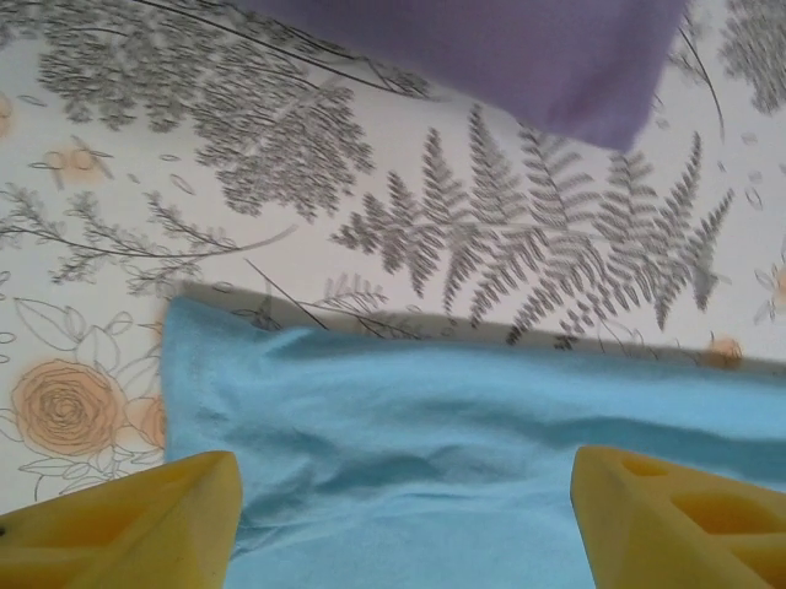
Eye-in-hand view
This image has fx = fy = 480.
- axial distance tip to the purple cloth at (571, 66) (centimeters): 10.1
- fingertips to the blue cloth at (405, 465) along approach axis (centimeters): 7.7
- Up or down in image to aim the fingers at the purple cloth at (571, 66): up
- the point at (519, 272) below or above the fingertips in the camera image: above
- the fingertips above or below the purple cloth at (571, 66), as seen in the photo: below
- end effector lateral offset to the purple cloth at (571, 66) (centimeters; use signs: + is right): 5.4
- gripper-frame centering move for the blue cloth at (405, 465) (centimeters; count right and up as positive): (0.1, -7.7)
